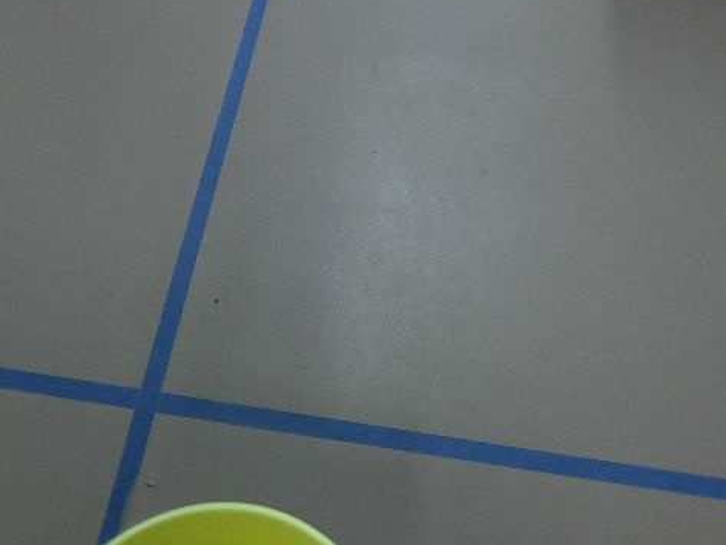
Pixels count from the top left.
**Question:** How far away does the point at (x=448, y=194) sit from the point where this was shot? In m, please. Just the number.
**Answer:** 0.406

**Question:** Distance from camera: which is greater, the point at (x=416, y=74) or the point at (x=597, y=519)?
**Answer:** point at (x=416, y=74)

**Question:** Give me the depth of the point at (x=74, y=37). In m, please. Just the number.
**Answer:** 0.428

